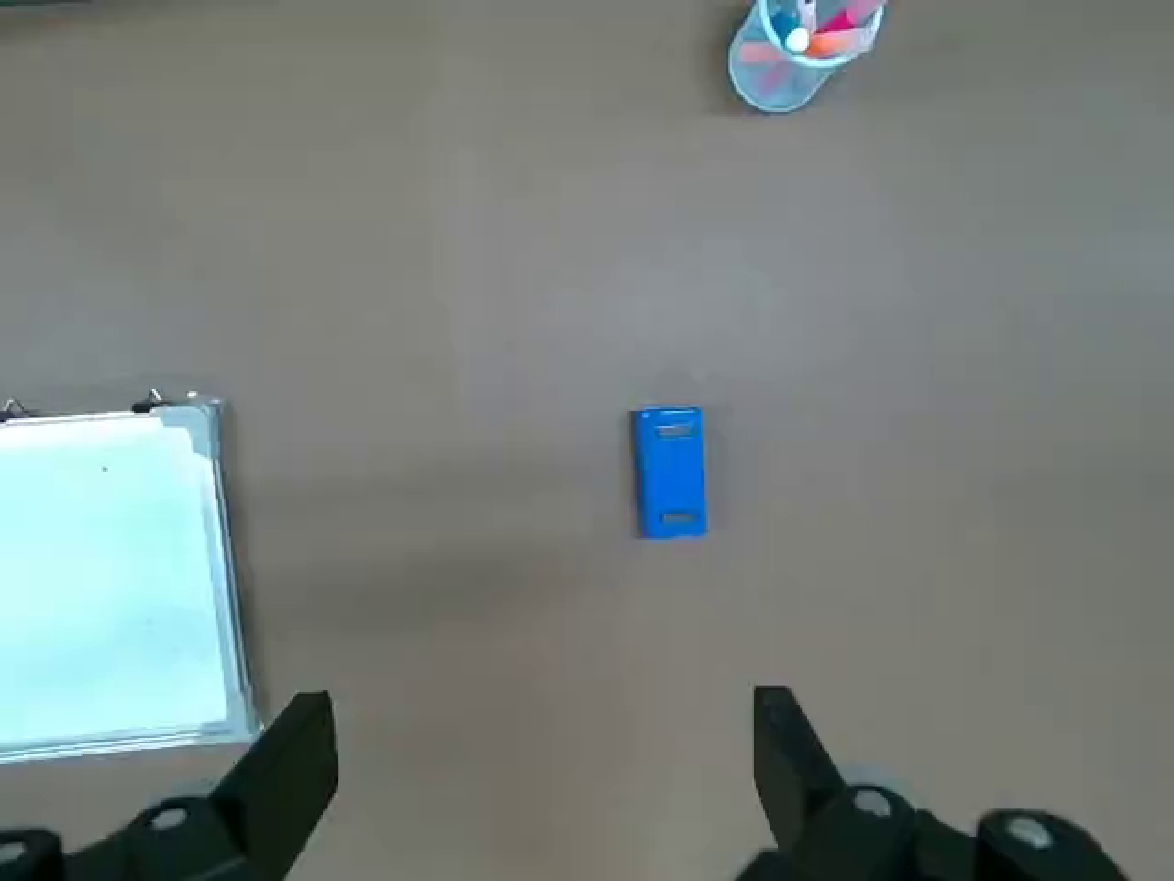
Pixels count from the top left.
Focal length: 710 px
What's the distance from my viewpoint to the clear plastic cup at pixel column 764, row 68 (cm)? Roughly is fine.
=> 54 cm or so.
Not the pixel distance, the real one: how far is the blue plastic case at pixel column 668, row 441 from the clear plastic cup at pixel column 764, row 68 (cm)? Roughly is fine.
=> Around 30 cm.
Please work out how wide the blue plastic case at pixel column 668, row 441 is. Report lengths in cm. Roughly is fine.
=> I'd estimate 5 cm.
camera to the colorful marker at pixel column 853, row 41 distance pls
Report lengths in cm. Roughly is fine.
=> It's 50 cm away.
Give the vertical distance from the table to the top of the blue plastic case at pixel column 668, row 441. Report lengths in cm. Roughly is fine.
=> It reaches 3 cm.
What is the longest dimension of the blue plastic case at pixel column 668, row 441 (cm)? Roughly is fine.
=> It comes to about 11 cm.
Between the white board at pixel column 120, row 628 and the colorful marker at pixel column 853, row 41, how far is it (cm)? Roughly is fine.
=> Around 74 cm.
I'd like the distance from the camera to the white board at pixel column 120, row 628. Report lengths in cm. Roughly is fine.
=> Somewhere near 60 cm.
